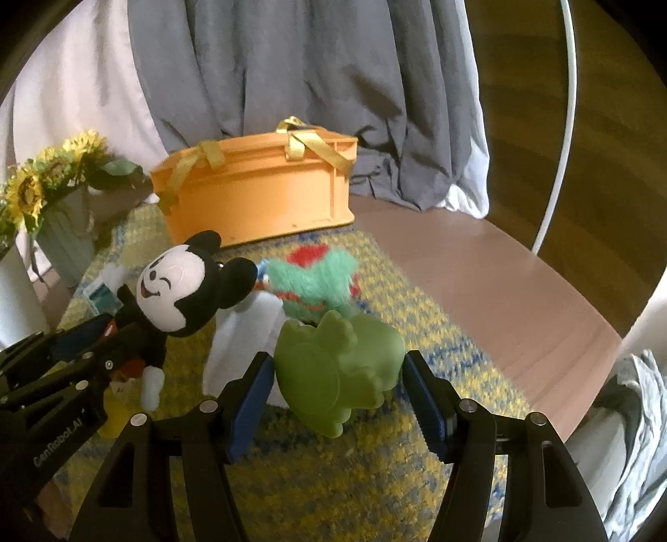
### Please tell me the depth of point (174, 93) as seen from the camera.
It's roughly 30 centimetres from the lens.

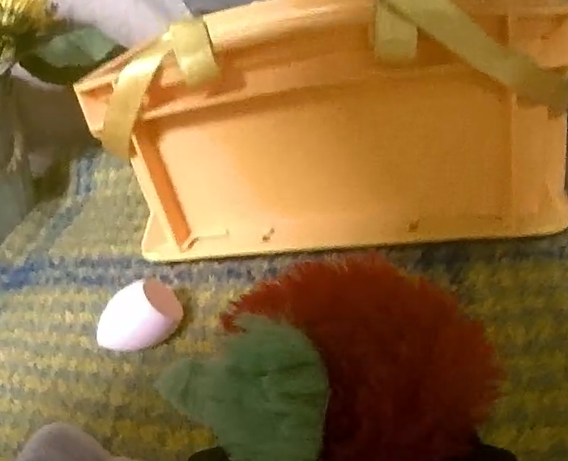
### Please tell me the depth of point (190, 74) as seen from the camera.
It's roughly 25 centimetres from the lens.

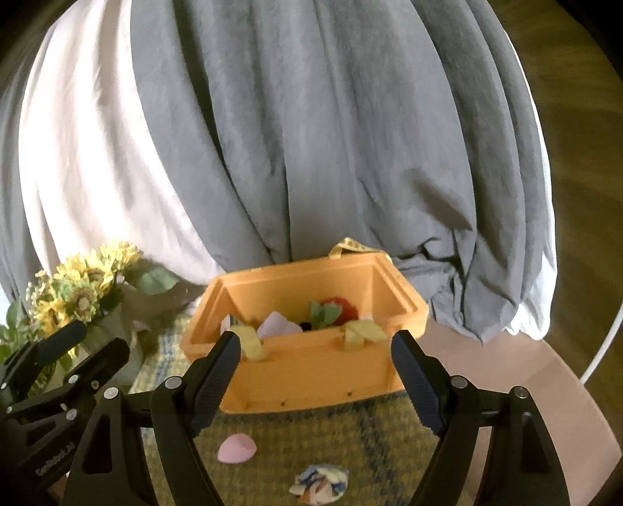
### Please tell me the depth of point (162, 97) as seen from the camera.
It's roughly 26 centimetres from the lens.

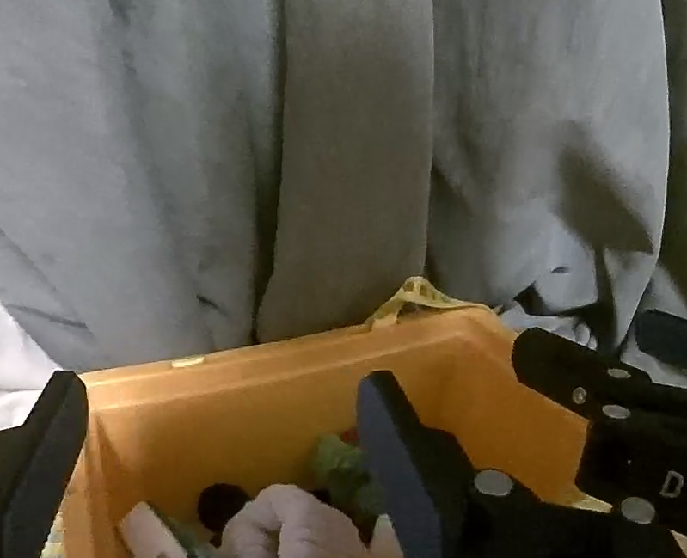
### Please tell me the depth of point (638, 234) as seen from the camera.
It's roughly 39 centimetres from the lens.

